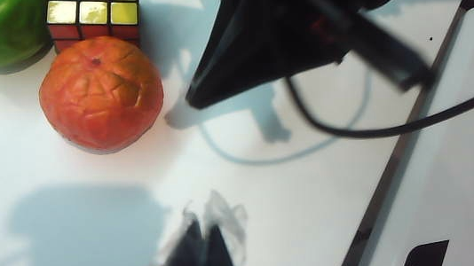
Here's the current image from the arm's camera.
### Report the depth value at the orange fruit seen at column 101, row 90. I need it in inches.
9.2 in.

### Left or right: which way must the jaws travel to line up with the cube seen at column 93, row 2?
Left.

### The orange fruit seen at column 101, row 90, left of the hand or right of it?
Left.

### Tell me how much farther the gripper must advance to line up with the cube seen at column 93, row 2. I need it in inches.
7.6 in.

